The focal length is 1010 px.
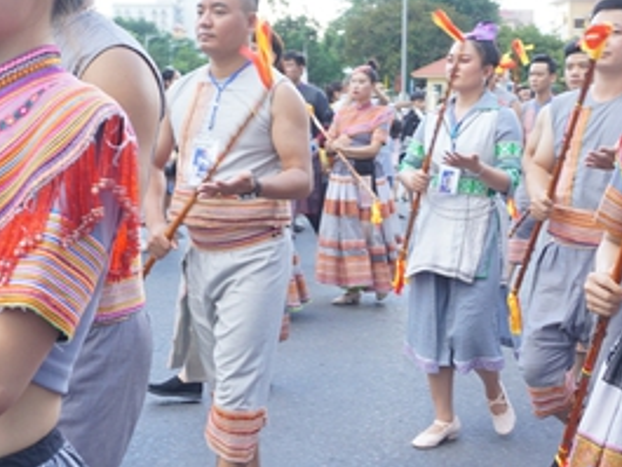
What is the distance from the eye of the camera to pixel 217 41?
148 inches

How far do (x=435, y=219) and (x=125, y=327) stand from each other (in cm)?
280

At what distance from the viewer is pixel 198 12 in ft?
12.4

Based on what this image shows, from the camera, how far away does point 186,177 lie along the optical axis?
3908 millimetres

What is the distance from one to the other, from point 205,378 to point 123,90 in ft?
7.02

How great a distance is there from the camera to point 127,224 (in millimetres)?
1565

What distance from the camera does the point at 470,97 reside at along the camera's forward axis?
4.97 metres

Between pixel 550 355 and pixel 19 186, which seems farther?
pixel 550 355

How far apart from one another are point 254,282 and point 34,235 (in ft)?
7.71

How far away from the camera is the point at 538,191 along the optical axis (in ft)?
14.5

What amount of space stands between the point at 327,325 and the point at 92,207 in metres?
6.06

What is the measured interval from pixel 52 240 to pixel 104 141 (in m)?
0.18

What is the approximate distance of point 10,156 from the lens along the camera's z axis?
1.43m

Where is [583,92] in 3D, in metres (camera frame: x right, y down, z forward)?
(1.08, -0.56, 3.99)

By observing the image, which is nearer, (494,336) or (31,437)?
(31,437)

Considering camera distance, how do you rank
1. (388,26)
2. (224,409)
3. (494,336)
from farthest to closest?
1. (388,26)
2. (494,336)
3. (224,409)

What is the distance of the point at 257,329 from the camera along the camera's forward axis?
365 centimetres

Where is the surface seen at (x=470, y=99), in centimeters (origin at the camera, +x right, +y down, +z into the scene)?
(79, -67, 497)

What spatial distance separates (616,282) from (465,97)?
2.31 metres

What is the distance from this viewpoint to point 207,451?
453cm

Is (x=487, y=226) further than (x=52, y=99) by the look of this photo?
Yes

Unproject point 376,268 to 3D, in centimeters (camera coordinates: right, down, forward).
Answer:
(53, 28, 815)

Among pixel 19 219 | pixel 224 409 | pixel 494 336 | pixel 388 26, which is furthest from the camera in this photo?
pixel 388 26
